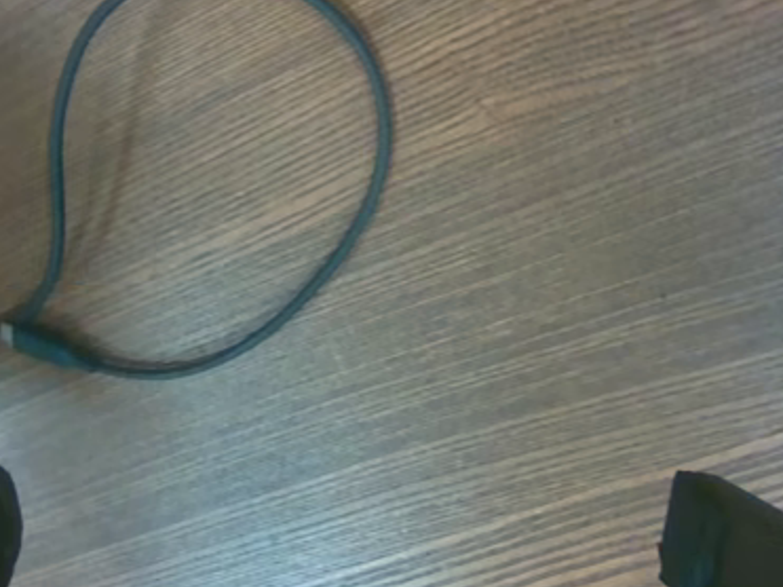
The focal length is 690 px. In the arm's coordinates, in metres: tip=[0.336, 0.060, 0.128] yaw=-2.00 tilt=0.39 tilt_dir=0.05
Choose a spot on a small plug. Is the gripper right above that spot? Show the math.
Small plug: pixel (47, 343)
Spot straight below the gripper: (429, 324)
Gap right in the picture ≈ -0.143 m
Gap up in the picture ≈ -0.013 m
Picture right, in the arm's axes = (cos(yaw), sin(yaw)) = (cos(-2.00), sin(-2.00)) = (-0.416, -0.909)
Picture up, in the arm's axes = (-sin(yaw), cos(yaw)) = (0.909, -0.416)
Move = gap right * picture right + gap up * picture up = -0.143 * (-0.416, -0.909) + (-0.013) * (0.909, -0.416) = (0.048, 0.135) m
Target = tip + move = (0.336, 0.060) + (0.048, 0.135) = (0.384, 0.195) m
Distance to move = sqrt(0.048^2 + 0.135^2) = 0.143 m
Lined up (within 0.02 m)? 0.143 >= 0.02, so no
